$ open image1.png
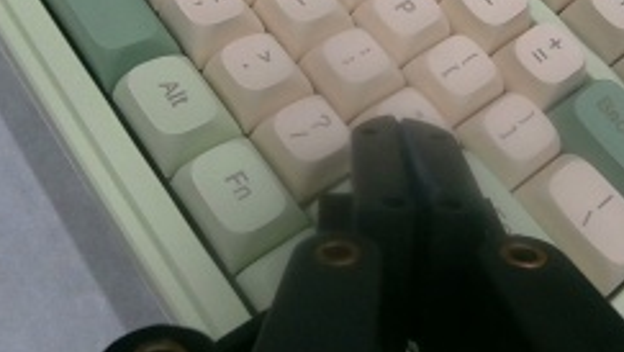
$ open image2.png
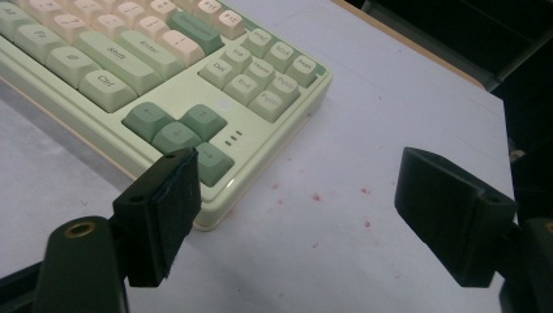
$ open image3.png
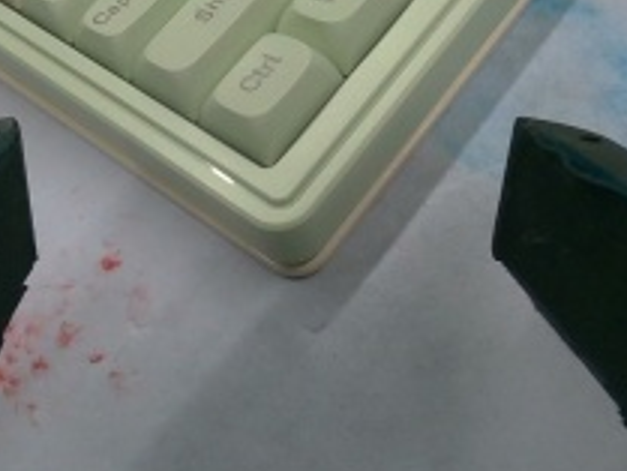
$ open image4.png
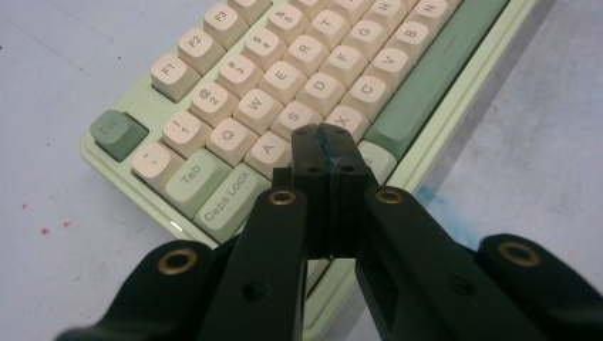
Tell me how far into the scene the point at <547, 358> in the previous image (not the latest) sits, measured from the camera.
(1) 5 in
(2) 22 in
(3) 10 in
(1)
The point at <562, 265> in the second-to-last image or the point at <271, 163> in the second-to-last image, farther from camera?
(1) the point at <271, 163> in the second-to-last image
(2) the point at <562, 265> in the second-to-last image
(1)
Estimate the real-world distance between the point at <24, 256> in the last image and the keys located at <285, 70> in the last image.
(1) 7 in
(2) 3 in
(1)
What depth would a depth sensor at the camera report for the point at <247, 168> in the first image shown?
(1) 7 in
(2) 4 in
(2)
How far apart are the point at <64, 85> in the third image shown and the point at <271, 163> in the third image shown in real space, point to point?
2 in
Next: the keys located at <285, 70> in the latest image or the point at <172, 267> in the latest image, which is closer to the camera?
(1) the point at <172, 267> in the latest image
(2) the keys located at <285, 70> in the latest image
(1)
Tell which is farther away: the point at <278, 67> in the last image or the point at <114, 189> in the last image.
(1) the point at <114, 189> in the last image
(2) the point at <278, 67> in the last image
(1)
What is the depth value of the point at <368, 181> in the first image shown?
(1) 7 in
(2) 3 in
(2)
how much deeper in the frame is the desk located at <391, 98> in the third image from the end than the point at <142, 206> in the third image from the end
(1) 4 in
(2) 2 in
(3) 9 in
(3)
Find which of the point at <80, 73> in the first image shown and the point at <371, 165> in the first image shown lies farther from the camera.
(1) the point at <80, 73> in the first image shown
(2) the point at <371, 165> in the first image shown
(1)
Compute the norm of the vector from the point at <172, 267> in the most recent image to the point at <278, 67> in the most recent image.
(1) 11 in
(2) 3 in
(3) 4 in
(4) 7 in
(3)
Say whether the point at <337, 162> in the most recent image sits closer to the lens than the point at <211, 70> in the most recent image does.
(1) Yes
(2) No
(1)
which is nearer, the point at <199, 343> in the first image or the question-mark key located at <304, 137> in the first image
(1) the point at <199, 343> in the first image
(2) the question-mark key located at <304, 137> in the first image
(1)
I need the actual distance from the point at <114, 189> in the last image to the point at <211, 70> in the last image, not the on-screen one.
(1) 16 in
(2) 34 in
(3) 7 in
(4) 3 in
(4)
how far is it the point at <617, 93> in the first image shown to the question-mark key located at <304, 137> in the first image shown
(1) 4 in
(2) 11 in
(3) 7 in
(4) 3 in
(4)
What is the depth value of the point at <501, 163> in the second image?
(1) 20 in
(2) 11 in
(2)
